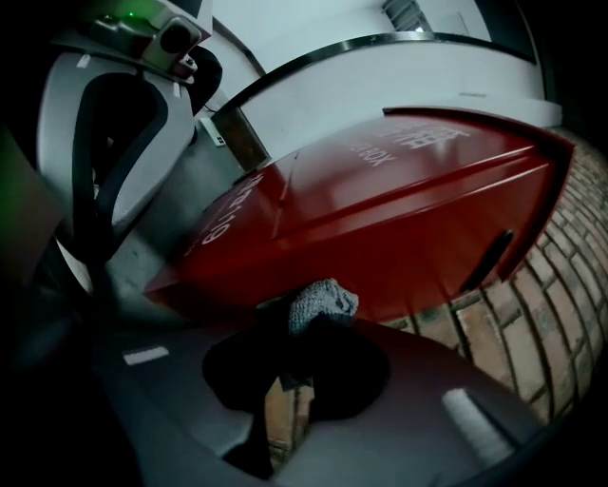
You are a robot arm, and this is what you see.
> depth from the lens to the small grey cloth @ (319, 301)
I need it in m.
0.092 meters
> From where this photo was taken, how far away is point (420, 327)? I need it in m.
0.144 meters
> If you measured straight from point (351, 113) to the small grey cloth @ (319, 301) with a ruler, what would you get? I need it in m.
0.723 meters
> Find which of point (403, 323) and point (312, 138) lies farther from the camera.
point (312, 138)
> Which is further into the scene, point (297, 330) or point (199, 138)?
point (199, 138)
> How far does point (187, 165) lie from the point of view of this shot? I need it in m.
0.366 meters
